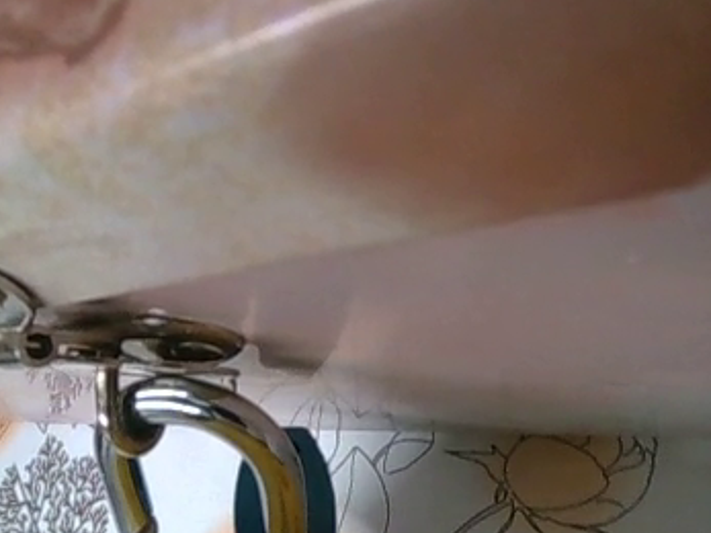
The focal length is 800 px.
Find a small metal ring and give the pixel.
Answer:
[228, 411]

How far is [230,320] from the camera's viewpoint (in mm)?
67

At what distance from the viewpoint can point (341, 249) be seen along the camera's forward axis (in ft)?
0.171

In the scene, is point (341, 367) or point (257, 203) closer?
point (257, 203)

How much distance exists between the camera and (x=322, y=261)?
54 millimetres

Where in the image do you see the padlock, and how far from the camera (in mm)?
[287,515], 81 mm

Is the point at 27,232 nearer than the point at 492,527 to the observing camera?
Yes

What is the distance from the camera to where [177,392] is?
73 millimetres

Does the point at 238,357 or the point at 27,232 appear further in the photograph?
the point at 238,357

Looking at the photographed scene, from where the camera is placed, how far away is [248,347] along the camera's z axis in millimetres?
75

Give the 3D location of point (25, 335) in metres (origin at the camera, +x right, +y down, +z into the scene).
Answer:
(-0.028, 0.006, 0.065)

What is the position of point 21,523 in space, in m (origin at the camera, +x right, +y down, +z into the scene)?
(-0.072, 0.056, 0.164)

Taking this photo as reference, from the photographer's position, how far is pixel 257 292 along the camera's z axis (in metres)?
0.060

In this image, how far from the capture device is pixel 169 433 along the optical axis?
147 mm

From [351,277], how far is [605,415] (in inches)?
1.76

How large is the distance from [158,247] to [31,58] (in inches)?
0.62

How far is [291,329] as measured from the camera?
6.8 cm

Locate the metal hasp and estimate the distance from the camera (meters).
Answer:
(138, 343), 0.069 meters

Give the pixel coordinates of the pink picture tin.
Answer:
(332, 83)

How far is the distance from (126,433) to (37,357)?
1.4cm

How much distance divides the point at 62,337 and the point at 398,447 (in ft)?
0.208
